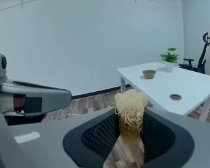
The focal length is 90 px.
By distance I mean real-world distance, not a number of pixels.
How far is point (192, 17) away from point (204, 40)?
107.8cm

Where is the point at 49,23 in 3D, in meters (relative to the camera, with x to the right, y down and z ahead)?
(-1.135, -1.067, 1.546)

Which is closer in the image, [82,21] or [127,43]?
[82,21]

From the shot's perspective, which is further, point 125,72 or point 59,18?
point 59,18

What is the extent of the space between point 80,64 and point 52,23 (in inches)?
38.46

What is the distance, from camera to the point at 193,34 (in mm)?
1429

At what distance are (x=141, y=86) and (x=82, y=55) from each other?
1.525 meters

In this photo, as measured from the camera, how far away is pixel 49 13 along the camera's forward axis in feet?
4.823

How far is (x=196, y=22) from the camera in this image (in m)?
1.226

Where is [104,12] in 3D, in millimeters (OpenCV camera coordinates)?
(-94, -1392, 1575)

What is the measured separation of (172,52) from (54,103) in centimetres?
273.7

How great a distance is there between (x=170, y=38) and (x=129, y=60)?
1.322 meters

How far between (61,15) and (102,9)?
80.6 centimetres

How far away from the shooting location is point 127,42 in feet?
6.032

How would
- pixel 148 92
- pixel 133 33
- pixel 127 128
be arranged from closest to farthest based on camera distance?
pixel 127 128, pixel 148 92, pixel 133 33

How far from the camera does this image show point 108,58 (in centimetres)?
192.0

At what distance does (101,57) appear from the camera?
74.69 inches

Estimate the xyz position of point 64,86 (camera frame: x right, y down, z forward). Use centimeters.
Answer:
(-84.4, 7.0, 200.9)

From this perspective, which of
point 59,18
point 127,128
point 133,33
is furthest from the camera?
point 133,33

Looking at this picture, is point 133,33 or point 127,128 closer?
point 127,128

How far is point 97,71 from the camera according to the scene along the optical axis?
1991 millimetres

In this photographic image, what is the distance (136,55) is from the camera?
6.442 ft

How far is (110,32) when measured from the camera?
1736 millimetres
